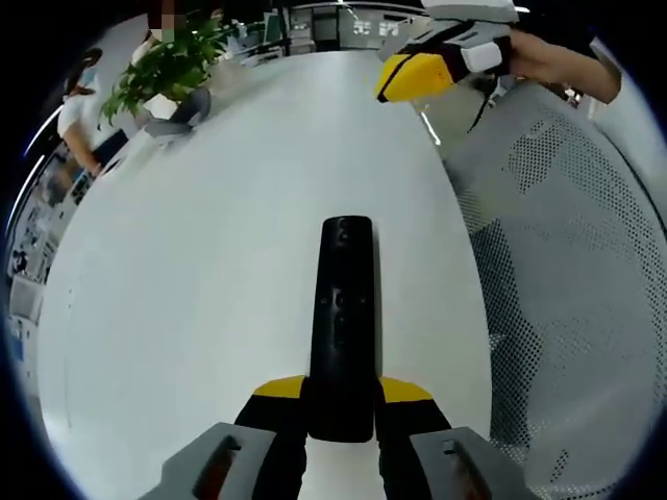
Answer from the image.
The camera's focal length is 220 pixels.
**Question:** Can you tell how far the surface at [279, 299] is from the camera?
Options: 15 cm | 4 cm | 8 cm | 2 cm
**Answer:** 15 cm

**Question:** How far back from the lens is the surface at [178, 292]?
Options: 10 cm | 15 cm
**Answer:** 15 cm

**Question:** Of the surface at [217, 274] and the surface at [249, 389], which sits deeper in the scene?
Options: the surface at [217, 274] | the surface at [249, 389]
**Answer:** the surface at [217, 274]

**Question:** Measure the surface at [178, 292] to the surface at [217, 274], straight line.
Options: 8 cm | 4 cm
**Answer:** 4 cm

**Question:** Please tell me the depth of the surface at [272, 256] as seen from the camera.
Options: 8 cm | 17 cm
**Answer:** 17 cm

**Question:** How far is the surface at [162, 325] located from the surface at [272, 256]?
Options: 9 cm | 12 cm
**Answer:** 12 cm

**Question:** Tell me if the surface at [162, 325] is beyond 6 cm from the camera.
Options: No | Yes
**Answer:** Yes

